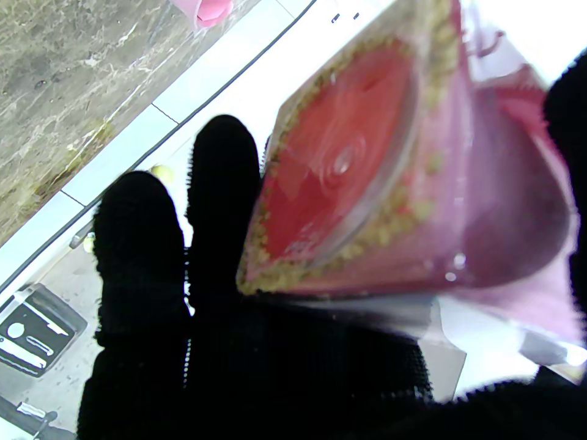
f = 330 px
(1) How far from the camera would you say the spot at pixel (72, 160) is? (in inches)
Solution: 17.7 in.
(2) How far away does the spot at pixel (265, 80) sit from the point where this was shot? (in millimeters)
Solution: 794 mm.
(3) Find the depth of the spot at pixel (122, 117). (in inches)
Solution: 19.0 in.
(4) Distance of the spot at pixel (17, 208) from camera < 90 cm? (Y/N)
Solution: Y.
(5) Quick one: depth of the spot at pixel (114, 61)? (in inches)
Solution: 14.5 in.
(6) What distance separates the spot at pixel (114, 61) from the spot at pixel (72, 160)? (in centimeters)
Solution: 15.5 cm.
